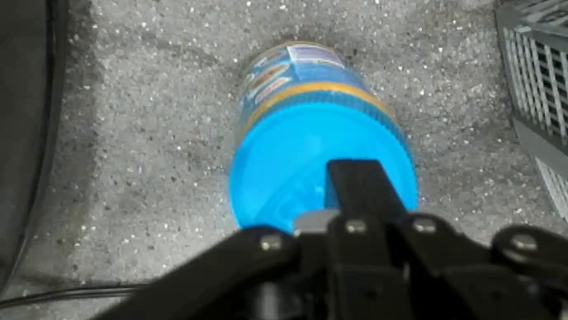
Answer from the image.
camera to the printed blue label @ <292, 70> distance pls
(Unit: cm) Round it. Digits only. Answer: 27
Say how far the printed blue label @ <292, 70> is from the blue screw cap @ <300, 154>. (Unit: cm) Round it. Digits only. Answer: 6
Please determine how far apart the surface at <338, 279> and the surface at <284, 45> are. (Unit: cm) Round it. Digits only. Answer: 24
